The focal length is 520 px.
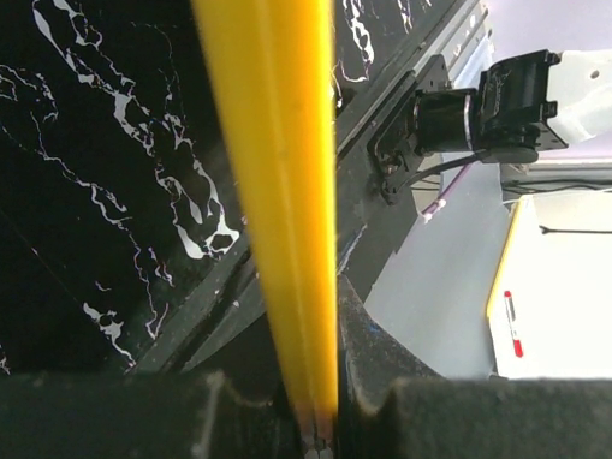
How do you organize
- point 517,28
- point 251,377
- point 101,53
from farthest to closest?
point 517,28 → point 101,53 → point 251,377

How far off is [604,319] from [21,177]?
295.5cm

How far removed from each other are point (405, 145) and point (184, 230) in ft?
0.920

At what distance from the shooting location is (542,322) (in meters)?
1.027

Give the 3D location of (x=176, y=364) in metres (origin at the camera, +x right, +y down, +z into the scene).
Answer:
(-0.072, 0.076, 0.296)

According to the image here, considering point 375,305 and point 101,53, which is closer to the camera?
point 101,53

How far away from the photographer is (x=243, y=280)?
338 mm

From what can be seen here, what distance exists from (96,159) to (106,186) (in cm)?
1.4

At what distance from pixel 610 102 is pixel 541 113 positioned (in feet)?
0.165

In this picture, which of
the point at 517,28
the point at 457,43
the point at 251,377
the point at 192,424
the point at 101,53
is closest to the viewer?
the point at 192,424

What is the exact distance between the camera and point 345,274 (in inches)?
17.19

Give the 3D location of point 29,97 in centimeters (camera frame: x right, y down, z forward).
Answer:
(-11.7, -5.6, 22.3)

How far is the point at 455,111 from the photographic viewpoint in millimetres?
481

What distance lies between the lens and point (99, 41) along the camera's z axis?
0.248m

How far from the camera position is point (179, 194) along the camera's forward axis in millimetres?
292

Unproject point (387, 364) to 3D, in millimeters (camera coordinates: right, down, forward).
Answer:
(13, 21, 82)

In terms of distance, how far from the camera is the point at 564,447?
30 mm

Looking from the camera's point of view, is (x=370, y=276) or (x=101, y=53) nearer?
(x=101, y=53)

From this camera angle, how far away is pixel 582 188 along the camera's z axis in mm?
768

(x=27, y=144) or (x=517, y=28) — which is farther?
(x=517, y=28)

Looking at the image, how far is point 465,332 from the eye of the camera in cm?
69.8

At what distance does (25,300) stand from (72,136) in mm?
76

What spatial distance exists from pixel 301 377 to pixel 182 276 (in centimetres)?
23.3
